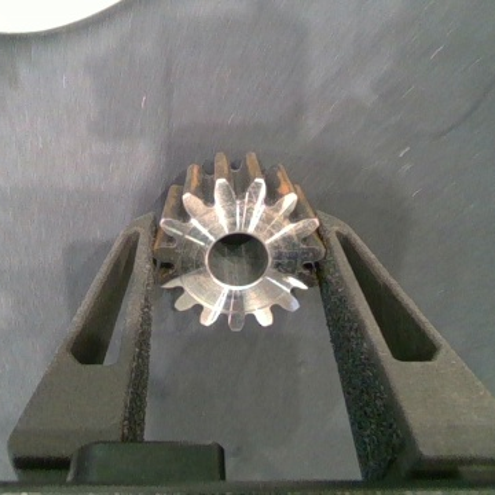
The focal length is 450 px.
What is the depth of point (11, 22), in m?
0.118
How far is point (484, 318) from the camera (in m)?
0.145
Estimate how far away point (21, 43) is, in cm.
12.6
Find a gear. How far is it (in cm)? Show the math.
Location: (238, 246)
Endpoints: (162, 220), (312, 263)
Apparent span = sqrt((312 - 162)^2 + (263 - 220)^2) = 156 px
Physical span ≈ 3.9 cm
Depth = focal length * physical span / apparent span = 450 * 3.9 / 156 = 11.2 cm
